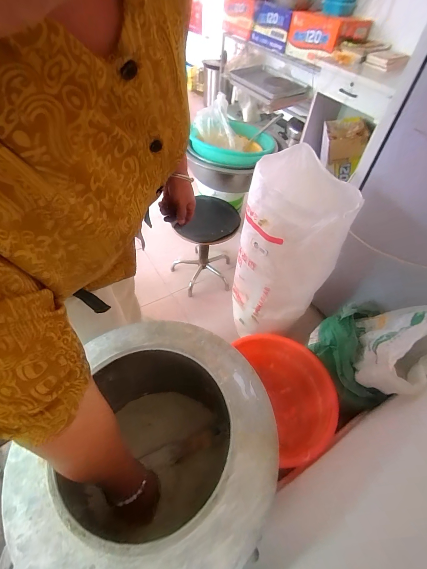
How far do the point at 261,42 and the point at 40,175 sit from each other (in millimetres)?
2719

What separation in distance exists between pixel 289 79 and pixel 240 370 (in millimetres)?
2661

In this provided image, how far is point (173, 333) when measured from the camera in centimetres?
46.7

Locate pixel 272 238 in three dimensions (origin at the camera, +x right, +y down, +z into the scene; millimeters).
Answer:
(180, -141, 830)

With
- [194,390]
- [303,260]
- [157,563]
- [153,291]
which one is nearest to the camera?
[157,563]

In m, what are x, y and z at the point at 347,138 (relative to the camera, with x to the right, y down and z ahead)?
(0.901, -0.983, 1.833)

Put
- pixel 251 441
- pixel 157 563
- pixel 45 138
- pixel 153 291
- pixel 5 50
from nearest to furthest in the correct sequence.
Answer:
pixel 5 50
pixel 45 138
pixel 157 563
pixel 251 441
pixel 153 291

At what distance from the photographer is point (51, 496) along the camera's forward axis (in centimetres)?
31.4

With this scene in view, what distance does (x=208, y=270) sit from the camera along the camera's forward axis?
1.50 metres

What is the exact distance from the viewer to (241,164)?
134.7 cm

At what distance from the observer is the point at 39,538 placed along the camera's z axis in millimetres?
302

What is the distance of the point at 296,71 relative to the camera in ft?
7.30

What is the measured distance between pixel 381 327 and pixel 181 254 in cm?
102.7

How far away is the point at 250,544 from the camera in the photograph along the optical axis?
0.32 meters

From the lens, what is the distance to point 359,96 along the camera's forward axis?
5.055 feet

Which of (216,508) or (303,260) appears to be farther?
(303,260)

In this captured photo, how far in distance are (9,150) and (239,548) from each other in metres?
0.43

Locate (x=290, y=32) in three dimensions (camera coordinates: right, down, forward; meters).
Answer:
(0.537, -1.764, 1.907)

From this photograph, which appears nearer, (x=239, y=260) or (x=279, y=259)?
(x=279, y=259)

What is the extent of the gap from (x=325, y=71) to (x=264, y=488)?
7.095ft

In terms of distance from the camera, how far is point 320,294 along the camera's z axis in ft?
4.55

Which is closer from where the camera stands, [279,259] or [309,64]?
[279,259]

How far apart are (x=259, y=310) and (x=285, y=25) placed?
2.16m
